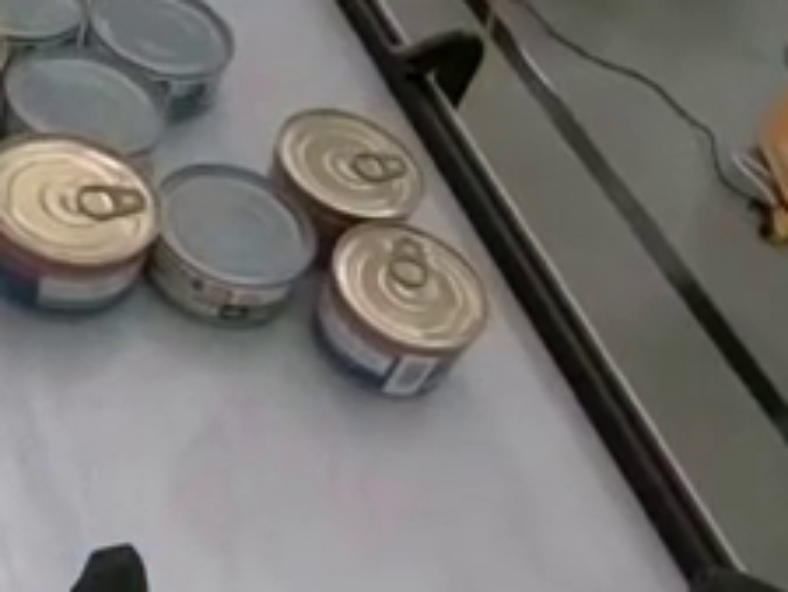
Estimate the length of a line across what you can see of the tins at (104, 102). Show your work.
Physical size ≈ 8.5 cm
Endpoints: (4, 84), (166, 113)
Apparent size = √((166 - 4)² + (113 - 84)²) = 165 px
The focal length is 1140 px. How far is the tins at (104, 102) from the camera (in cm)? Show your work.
Depth = focal length · physical size / apparent size = 1140 · 8.5 / 165 = 58.7 cm
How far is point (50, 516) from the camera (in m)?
0.475
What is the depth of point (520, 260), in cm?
67.2
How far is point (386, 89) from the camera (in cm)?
75.3
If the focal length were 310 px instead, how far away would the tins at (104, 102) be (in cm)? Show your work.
Depth = focal length · physical size / apparent size = 310 · 8.5 / 165 = 16.0 cm
